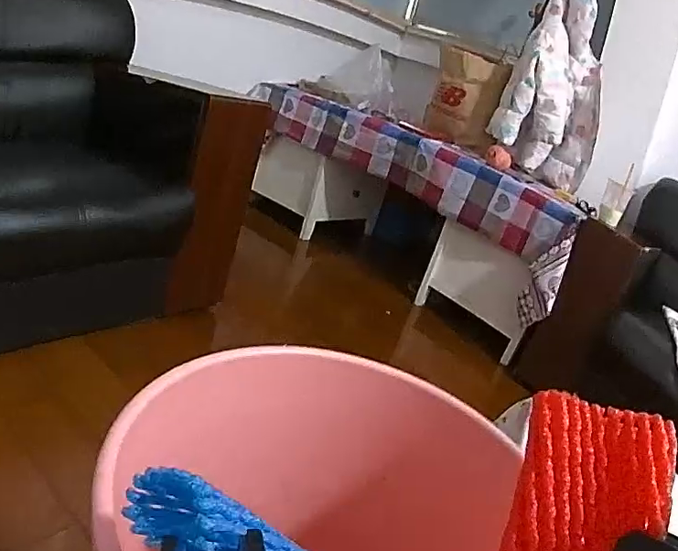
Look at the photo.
Q: Can you tell how far the spot at pixel (528, 199) is from the camera?
A: 1.1 m
B: 1.6 m
C: 0.8 m
D: 0.6 m
A: B
Q: What is the distance between the camera and the spot at pixel (199, 320)?
A: 1.3 m
B: 14.2 m
C: 3.0 m
D: 6.5 m
A: A
Q: How far is the spot at pixel (378, 346) from where the picture was taken?
A: 0.7 m
B: 3.3 m
C: 1.5 m
A: C
Q: Checking: how far is the spot at pixel (542, 206) from my camera right now?
A: 1.1 m
B: 1.6 m
A: B
Q: How far back from the lens is the spot at pixel (313, 438)? A rough figure will do.
A: 0.3 m
Q: Tell me which of the spot at pixel (335, 257) and the spot at pixel (556, 281) is more distant from the lens.
A: the spot at pixel (335, 257)
B: the spot at pixel (556, 281)
A: A
